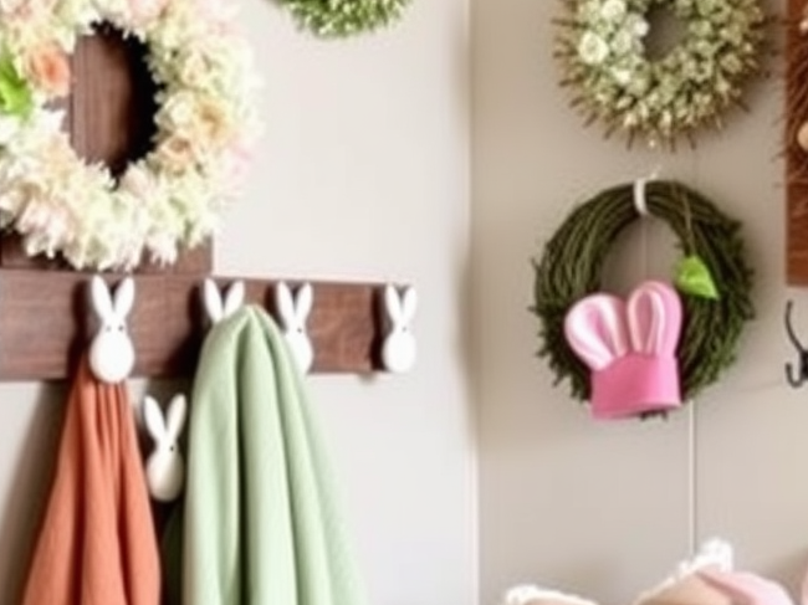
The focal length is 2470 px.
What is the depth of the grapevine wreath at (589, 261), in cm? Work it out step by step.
Endpoints: (533, 286), (755, 286)
Physical size: about 28.4 cm
Size in pixels = 755 - 533 = 222 px
Depth = focal length * physical size / size in pixels = 2470 * 28.4 / 222 = 316.0 cm
